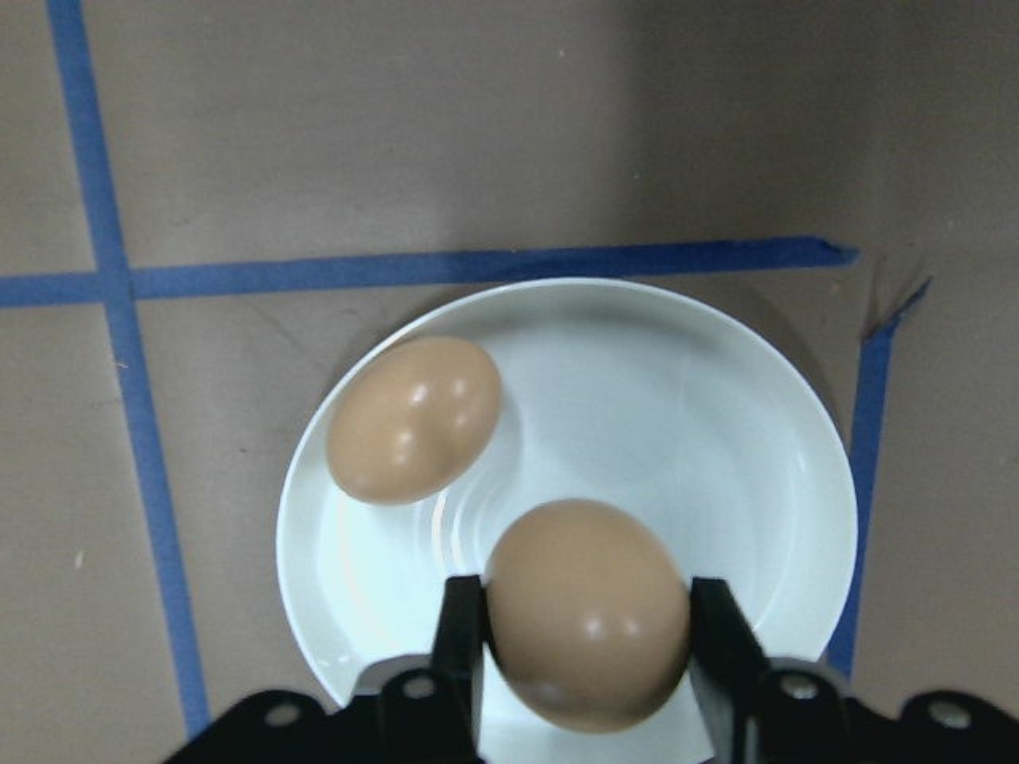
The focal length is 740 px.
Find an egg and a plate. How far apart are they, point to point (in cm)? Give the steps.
Egg: at (589, 597), depth ≈ 13.4 cm
Plate: at (648, 405), depth ≈ 23.3 cm
Gap in the image plane ≈ 4.3 cm
Depth gap = 23.3 - 13.4 = 9.9 cm
Total distance = √(gap in the image plane² + depth gap²) = √(4.3² + 9.9²) = 10.8 cm
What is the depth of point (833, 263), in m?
0.226
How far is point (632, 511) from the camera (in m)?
0.244
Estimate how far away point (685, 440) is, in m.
0.237
